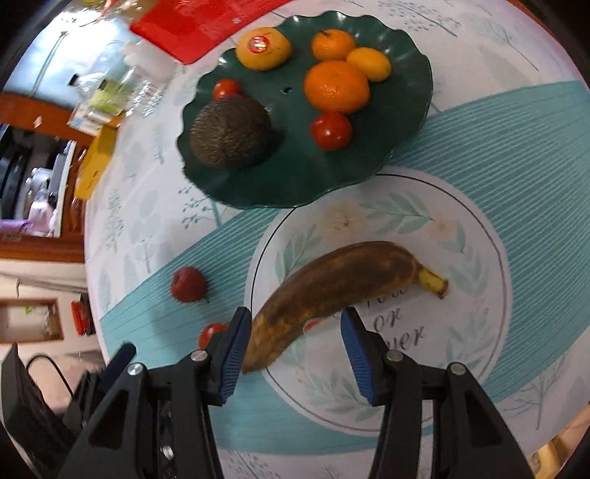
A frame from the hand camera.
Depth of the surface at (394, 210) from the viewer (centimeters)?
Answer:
13.9
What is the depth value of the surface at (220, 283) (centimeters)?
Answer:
19.0
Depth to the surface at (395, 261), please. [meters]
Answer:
0.115
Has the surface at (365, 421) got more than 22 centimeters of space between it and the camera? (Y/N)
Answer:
N.
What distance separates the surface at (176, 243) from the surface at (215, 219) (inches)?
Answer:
2.4
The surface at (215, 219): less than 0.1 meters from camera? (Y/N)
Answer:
N.
